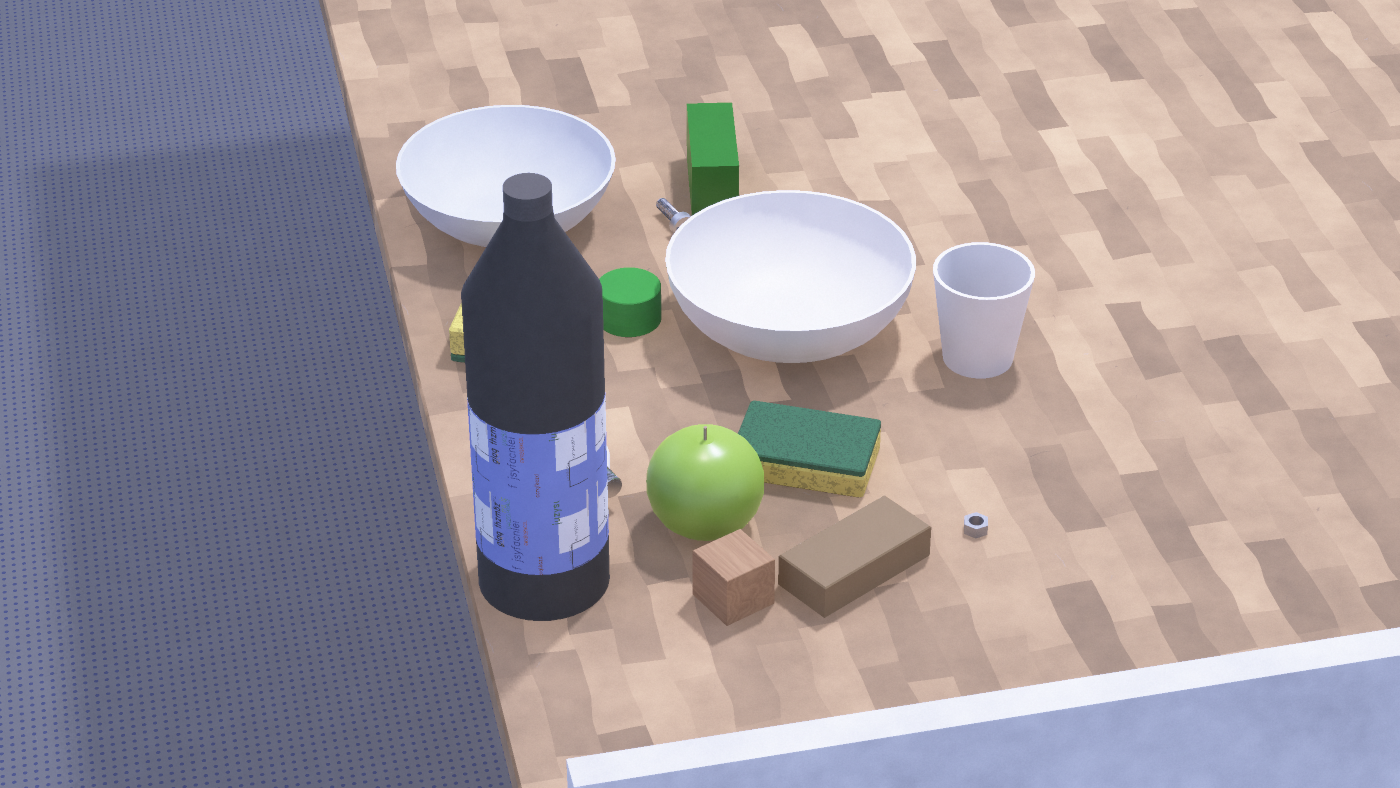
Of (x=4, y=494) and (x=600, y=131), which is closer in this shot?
(x=600, y=131)

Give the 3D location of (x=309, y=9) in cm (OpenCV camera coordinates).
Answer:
(-53.9, -53.0, 396.2)

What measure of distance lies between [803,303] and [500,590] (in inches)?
16.04

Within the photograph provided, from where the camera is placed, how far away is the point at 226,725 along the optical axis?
281.8 cm

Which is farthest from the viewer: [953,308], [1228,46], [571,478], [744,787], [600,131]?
[1228,46]

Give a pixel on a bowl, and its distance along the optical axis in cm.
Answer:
(494,149), 231.2 cm

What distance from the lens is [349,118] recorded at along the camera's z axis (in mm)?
2430

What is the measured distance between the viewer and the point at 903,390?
2093 millimetres

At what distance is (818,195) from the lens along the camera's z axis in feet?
7.185

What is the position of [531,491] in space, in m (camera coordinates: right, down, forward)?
(-0.107, 0.062, 1.825)

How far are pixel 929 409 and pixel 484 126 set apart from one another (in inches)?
18.51

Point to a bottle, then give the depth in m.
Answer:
(536,413), 1.787 m

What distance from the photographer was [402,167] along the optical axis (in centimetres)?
224.4

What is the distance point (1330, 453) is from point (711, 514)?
1.497 feet

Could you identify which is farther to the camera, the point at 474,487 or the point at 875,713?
the point at 474,487

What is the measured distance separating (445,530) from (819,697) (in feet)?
4.189

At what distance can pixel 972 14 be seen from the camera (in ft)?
8.326

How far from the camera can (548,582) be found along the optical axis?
6.137 feet

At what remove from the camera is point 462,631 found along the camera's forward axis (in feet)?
9.610
